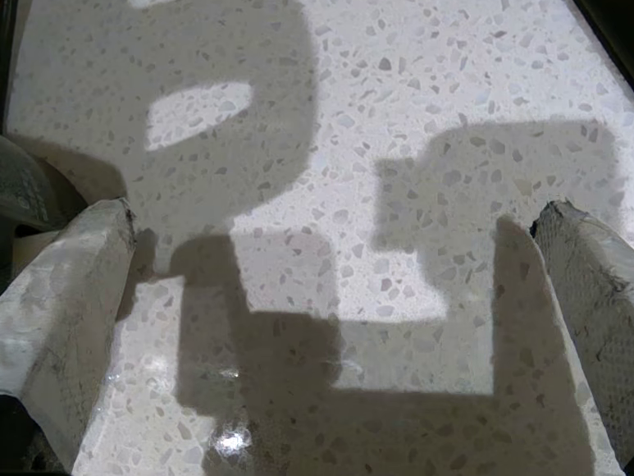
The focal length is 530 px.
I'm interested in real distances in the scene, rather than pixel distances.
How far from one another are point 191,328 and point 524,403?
0.095 metres

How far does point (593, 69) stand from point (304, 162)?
0.087m

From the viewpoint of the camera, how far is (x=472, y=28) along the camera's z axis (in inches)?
6.54

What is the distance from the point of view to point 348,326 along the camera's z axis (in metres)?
0.151

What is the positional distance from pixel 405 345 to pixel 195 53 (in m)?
0.123

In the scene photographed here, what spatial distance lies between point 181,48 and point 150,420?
0.415 ft

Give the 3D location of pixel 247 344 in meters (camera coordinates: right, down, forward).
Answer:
(-0.021, 0.031, 0.155)

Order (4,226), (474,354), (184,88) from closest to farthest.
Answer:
(4,226) < (474,354) < (184,88)

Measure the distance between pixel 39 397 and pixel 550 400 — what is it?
0.117 m

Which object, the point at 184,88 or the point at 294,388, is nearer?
the point at 294,388

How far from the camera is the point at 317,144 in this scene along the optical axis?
0.167 m

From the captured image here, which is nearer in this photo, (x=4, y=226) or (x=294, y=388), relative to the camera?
(x=4, y=226)

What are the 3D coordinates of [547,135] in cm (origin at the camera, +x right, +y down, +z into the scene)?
(6.4, -2.9, 15.2)

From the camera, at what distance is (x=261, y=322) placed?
156 mm

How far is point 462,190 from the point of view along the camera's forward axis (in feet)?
0.504

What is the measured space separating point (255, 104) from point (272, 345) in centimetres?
7.9

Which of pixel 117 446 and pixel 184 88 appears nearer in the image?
pixel 117 446

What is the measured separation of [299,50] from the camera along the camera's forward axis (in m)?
0.177

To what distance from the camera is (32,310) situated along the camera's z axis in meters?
0.086

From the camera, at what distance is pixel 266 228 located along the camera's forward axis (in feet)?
0.539

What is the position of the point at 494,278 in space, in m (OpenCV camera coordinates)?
(0.048, 0.011, 0.146)

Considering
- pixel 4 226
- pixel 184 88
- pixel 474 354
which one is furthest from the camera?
pixel 184 88

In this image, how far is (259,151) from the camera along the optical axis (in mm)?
171
